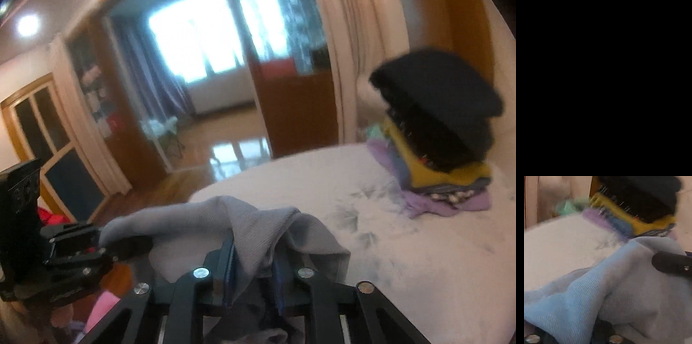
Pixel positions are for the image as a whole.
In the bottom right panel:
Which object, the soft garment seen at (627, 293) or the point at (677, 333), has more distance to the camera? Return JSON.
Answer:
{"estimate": "point at (677, 333)"}
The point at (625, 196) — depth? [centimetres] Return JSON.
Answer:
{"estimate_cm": 47.5}
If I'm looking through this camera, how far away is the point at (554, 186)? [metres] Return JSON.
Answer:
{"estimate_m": 1.111}
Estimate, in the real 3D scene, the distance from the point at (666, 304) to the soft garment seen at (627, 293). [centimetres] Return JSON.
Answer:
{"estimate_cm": 5.6}
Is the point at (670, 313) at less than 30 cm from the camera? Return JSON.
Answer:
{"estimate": true}
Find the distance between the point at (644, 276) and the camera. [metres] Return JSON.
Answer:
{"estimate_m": 0.148}
